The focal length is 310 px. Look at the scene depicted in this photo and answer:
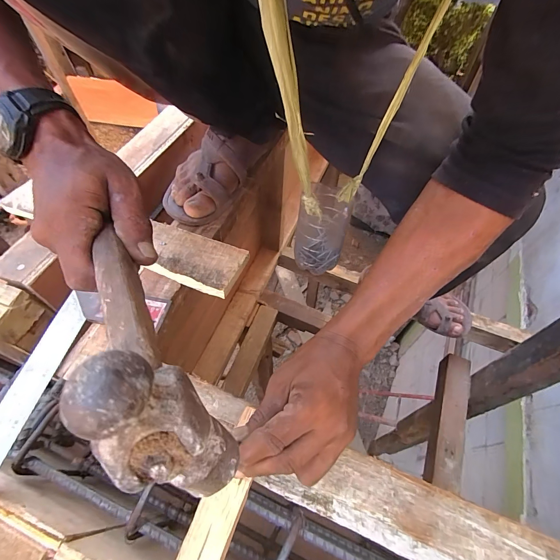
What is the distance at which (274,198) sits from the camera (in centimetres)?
71.0

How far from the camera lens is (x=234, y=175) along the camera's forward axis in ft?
1.465

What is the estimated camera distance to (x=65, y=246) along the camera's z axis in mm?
199

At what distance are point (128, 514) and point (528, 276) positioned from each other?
1491 millimetres

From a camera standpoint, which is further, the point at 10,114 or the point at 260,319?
the point at 260,319

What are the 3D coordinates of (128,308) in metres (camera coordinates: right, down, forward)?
(-0.074, 0.014, 0.152)

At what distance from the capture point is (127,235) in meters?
0.211

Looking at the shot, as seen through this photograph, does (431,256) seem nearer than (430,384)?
Yes

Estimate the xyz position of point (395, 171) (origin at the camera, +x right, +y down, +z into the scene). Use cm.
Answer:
(13.1, -12.3, 35.3)

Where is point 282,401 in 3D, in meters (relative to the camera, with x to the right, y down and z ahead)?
(0.002, 0.102, 0.262)

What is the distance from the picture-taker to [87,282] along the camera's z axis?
0.671ft

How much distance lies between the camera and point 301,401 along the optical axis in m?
0.237

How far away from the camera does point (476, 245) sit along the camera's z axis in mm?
264

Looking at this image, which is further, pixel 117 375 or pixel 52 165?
pixel 52 165

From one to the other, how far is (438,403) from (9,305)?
0.801 metres

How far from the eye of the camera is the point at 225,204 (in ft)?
1.460

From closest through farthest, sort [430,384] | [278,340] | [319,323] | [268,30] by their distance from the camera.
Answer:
[268,30] < [319,323] < [278,340] < [430,384]

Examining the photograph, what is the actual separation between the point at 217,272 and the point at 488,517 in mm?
342

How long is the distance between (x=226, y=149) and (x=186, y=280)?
7.70 inches

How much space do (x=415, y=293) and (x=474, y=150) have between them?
126 millimetres

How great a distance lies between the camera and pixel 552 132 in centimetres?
22.1

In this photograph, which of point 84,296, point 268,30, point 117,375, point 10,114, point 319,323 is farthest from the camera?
point 319,323
